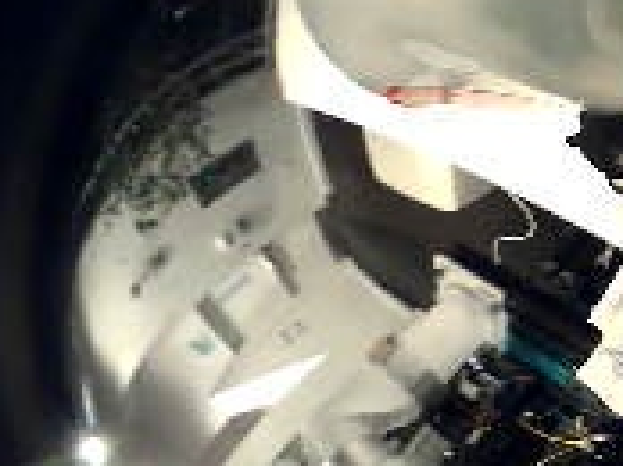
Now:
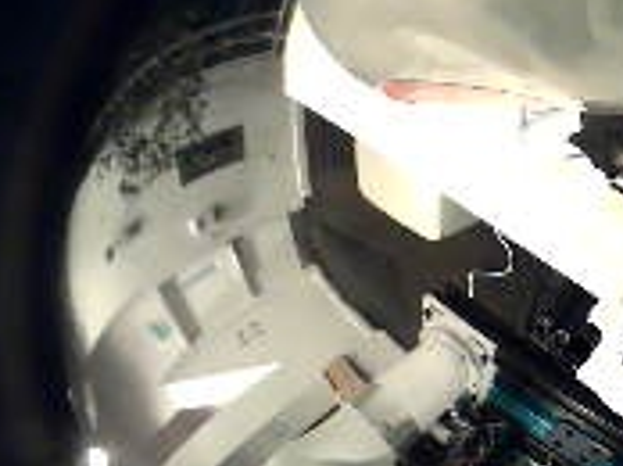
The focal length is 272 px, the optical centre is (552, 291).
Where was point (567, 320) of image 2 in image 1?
[571, 262]
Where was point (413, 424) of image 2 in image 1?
[433, 376]
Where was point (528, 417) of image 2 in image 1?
[548, 365]
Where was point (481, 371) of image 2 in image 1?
[495, 320]
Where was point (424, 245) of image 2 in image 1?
[444, 217]
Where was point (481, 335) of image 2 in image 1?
[490, 285]
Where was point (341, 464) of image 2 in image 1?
[366, 416]
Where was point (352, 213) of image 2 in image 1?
[374, 201]
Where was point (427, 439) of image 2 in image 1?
[457, 397]
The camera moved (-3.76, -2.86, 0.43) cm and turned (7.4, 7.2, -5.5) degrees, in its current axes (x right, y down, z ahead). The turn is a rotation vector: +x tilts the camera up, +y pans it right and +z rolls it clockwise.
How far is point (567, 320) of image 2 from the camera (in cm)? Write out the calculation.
Same point in image 1: (571, 262)
Lens distortion: small
With the camera's turn undone = (571, 262) rotated by (-7.4, -7.2, 5.5) degrees = (538, 298)
Disparity in x = 538 − 567 = -29 px
Pixels from centre = 538 − 552 = -14 px
Depth = (focal length × move right − pixels from centre × move ahead) / disparity = (272 × (-3.76) − (-14) × 0.43) / (-29) = (-1022.72 − (-6.02)) / (-29) = -1016.7 / (-29) = 35.1 cm
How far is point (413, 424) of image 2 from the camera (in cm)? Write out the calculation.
Same point in image 1: (433, 376)
Lens distortion: too large to triangulate
Depth ≈ 29.6 cm
